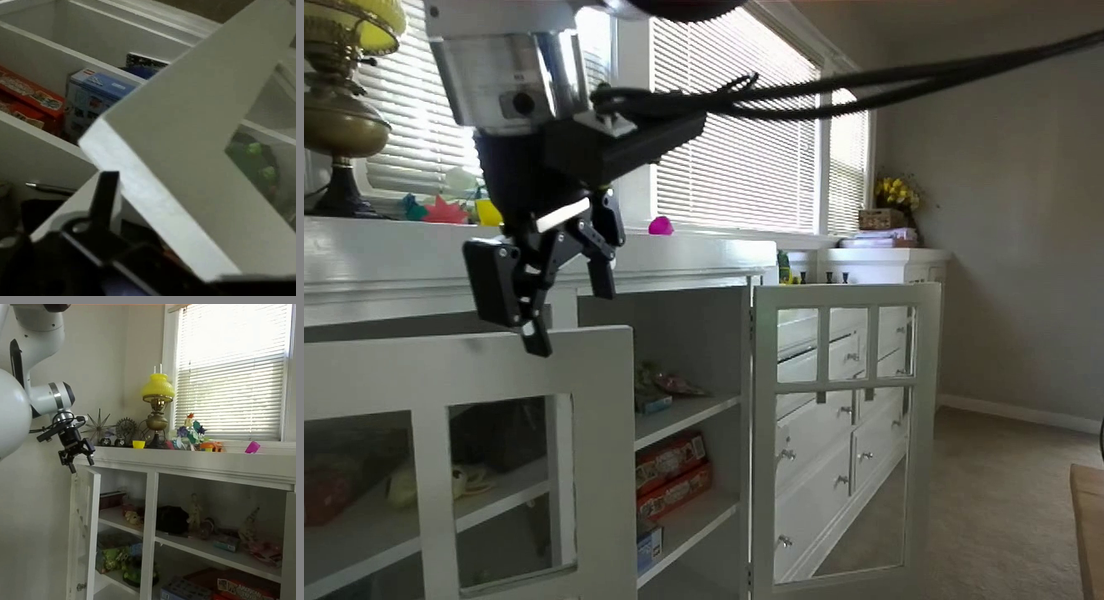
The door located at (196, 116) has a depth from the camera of 9.2 in.
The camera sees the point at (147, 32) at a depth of 43.1 in.
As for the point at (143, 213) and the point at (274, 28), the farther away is the point at (274, 28).
